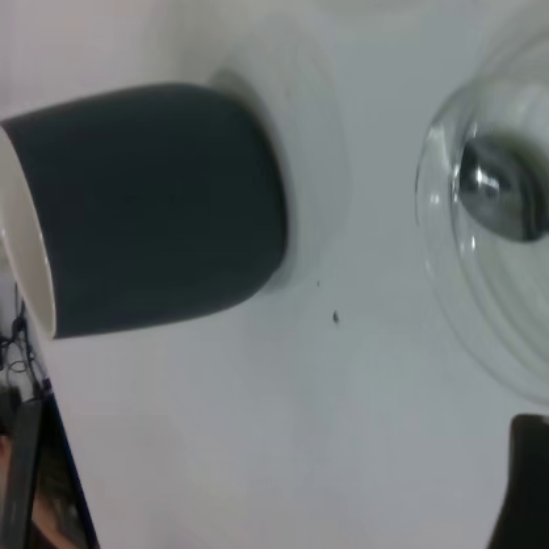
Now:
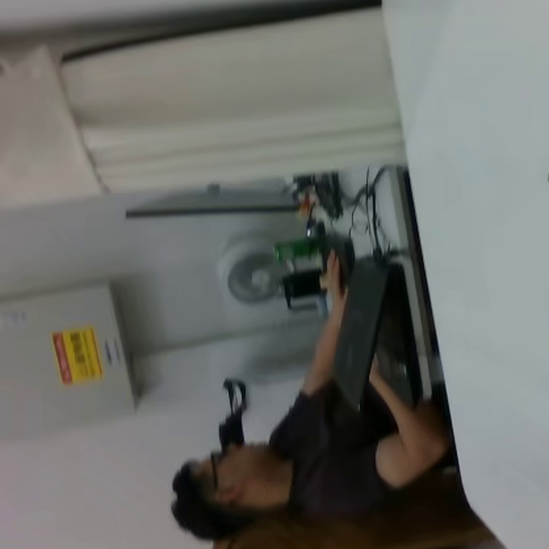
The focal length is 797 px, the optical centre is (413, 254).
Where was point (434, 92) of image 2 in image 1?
hidden
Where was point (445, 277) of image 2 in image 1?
[62, 371]
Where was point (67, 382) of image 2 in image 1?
out of view
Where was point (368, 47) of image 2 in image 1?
out of view
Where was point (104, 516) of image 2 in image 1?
out of view
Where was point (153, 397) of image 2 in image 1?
out of view
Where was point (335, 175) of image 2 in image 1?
out of view
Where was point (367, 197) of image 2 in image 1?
[19, 331]
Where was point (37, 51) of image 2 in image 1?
out of view
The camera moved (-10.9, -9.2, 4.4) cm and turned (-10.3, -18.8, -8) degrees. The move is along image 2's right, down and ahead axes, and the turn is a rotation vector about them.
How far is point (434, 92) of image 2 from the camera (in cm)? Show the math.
Same point in image 1: hidden, so can't triangulate
Estimated depth ≈ 76.0 cm
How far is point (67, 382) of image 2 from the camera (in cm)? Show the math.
Same point in image 1: out of view, so can't triangulate
Estimated depth ≈ 288.2 cm
